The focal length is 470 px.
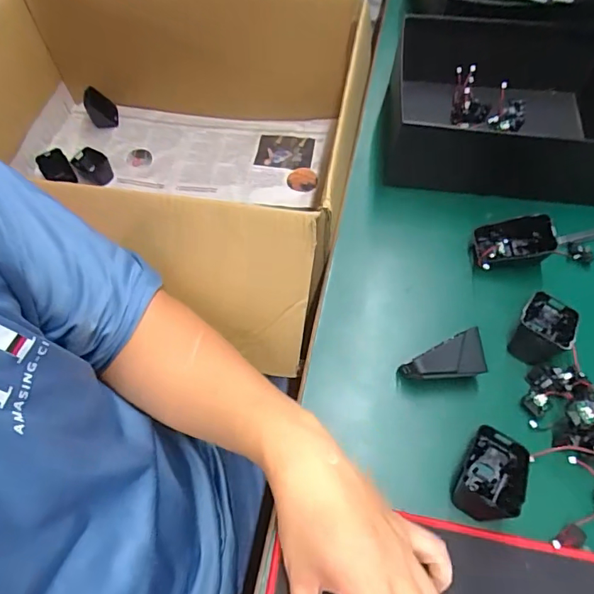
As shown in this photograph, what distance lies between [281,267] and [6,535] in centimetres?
30.2

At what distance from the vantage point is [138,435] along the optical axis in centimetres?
38.6

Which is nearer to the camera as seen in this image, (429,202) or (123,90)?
(429,202)

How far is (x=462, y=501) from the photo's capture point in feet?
1.272

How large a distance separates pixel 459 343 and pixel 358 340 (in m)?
0.090

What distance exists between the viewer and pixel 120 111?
0.757 meters

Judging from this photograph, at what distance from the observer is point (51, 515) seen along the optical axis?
0.278 m

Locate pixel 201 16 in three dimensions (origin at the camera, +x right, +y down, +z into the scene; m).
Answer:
(-0.124, -0.364, 0.596)

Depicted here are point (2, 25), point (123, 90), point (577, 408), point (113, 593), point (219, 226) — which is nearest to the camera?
point (113, 593)

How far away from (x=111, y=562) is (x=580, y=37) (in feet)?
2.215

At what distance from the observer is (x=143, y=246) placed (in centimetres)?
47.1

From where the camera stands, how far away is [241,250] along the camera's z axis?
1.507ft

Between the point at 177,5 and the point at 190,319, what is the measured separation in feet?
1.410

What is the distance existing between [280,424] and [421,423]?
135 mm

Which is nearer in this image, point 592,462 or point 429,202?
point 592,462

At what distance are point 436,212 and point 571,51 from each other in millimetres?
239

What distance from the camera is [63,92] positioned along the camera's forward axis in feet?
2.403

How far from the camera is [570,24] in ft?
1.700

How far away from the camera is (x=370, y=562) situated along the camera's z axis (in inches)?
11.72

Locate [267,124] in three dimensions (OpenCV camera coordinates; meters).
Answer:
(-0.049, -0.284, 0.768)

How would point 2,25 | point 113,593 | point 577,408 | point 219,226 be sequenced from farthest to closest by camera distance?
point 2,25 > point 219,226 > point 577,408 > point 113,593

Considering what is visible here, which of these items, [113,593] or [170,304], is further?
[170,304]

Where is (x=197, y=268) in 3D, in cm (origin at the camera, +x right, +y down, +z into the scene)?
(-10.2, -2.9, 47.5)
